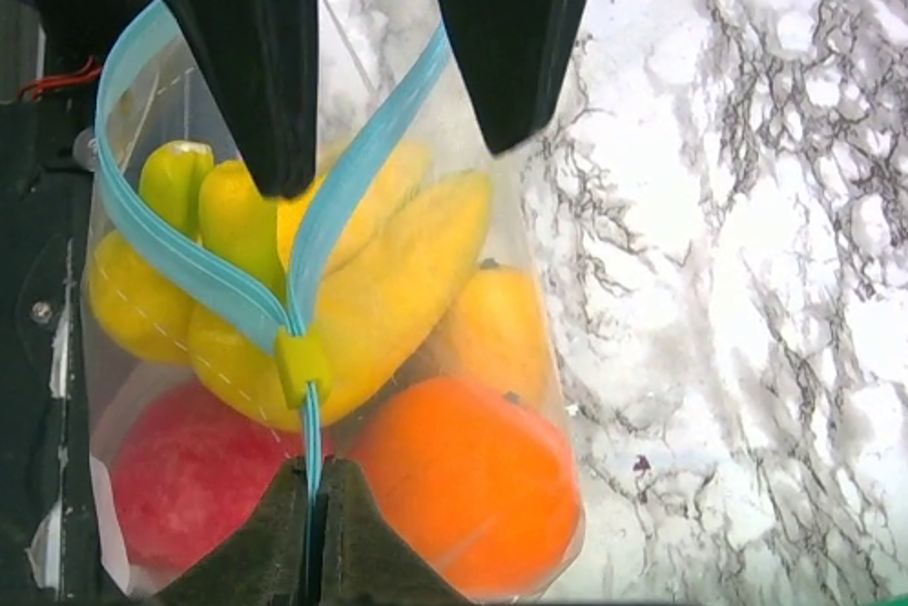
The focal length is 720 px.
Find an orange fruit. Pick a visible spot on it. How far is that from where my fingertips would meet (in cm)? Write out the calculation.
Where the fingertips would meet: pixel (329, 475), depth ≈ 14.9 cm
Orange fruit: pixel (471, 475), depth ≈ 19.5 cm
Forward = object depth − fingertip depth = 19.5 − 14.9 = 4.6 cm
Right of the fingertips ≈ 3.7 cm
Down from the fingertips ≈ 0.6 cm
Distance = √(forward² + right² + down²) = √(4.6² + 3.7² + 0.6²) = 5.9 cm
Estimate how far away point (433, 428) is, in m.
0.197
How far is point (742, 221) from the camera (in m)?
0.411
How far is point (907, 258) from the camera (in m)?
0.406
